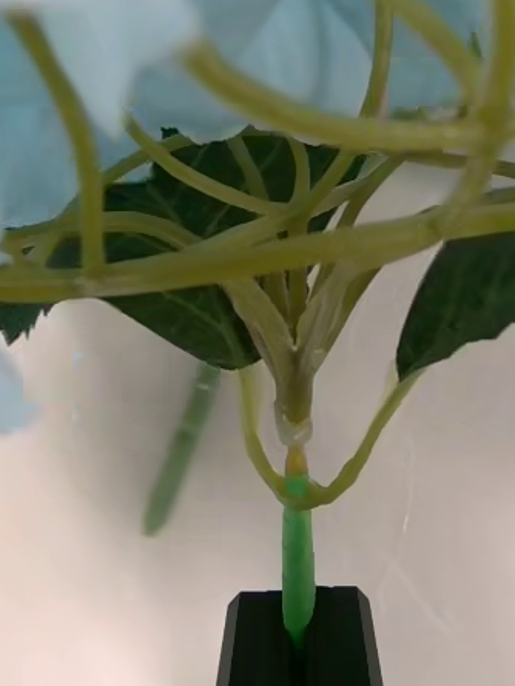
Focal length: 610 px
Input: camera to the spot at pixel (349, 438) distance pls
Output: The camera is separated from the spot at pixel (349, 438) by 5.7 in.
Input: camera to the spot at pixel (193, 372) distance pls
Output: The camera is separated from the spot at pixel (193, 372) by 6.1 in.
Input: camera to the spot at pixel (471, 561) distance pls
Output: The camera is separated from the spot at pixel (471, 561) by 5.5 in.
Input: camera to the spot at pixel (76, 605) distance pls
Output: The camera is separated from the spot at pixel (76, 605) by 7.2 in.
